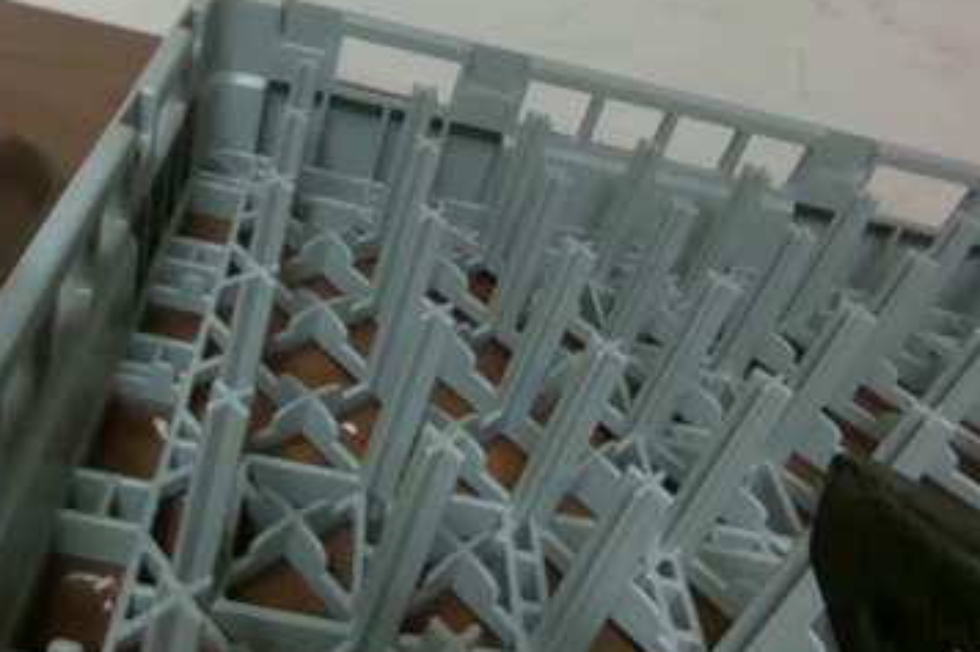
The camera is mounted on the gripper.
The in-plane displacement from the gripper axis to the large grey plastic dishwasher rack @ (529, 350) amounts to 6cm right and 12cm down.
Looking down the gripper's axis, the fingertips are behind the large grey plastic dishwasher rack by 22cm.
